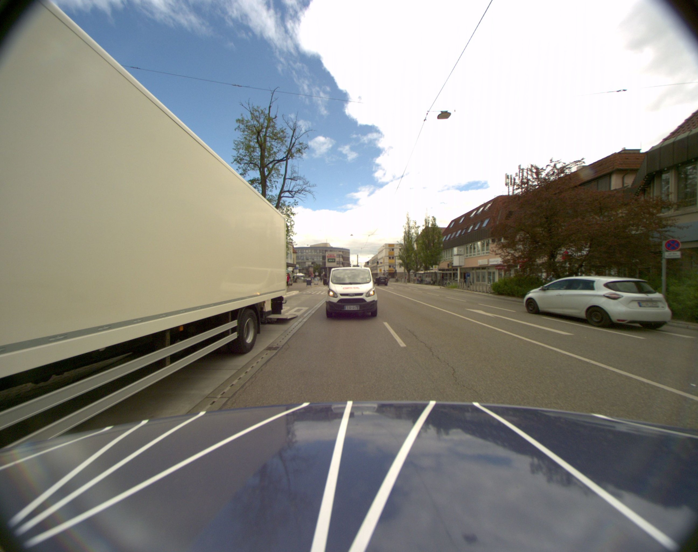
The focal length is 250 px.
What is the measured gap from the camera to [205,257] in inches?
139

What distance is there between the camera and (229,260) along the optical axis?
4.22 meters

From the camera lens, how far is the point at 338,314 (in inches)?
340

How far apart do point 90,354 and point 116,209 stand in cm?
125

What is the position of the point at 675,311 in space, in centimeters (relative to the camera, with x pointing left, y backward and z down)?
(-762, -574, 78)

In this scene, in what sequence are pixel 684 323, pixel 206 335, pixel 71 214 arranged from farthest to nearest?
pixel 684 323 → pixel 206 335 → pixel 71 214

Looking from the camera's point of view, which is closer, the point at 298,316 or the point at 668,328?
the point at 668,328

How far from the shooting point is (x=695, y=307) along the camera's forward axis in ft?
18.7

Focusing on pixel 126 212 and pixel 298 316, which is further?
pixel 298 316

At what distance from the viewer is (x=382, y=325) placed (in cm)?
845

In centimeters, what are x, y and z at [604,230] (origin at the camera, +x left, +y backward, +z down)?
(-1195, -1153, -228)

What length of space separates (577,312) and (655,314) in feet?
6.52

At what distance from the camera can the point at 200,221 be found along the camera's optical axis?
3426mm

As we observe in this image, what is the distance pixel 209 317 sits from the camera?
367 cm

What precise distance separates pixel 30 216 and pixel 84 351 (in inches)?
40.6

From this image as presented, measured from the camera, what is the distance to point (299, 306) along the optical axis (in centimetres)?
1367

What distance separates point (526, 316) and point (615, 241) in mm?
5090

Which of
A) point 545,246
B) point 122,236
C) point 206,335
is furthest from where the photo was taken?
point 545,246

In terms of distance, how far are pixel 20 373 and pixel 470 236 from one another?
44.8 m

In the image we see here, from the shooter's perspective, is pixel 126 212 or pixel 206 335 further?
pixel 206 335

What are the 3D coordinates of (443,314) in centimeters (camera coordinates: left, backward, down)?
(-389, -1027, 151)

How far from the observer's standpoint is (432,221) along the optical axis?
43902mm

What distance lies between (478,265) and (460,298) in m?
23.6
